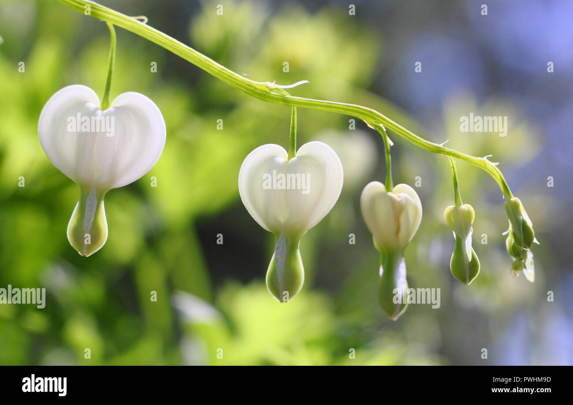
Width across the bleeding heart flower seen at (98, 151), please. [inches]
Approximately 0.8 in
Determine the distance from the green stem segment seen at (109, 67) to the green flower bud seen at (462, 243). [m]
Approximately 0.068 m
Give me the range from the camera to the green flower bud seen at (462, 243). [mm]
Approximately 120 mm
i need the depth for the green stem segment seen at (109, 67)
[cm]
Approximately 12.2 cm
